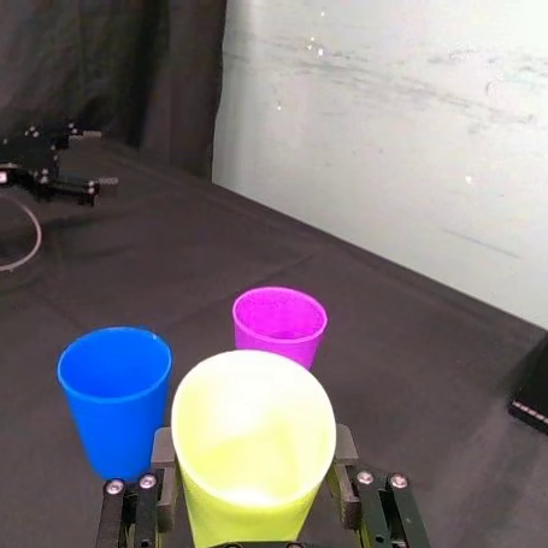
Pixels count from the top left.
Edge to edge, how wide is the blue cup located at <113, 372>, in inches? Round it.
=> 2 inches
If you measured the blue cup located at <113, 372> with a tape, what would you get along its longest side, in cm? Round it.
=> 9 centimetres
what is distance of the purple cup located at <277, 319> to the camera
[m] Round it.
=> 0.36 metres
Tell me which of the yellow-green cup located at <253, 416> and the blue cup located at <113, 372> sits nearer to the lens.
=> the yellow-green cup
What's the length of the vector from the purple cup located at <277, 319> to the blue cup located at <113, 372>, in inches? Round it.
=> 5 inches
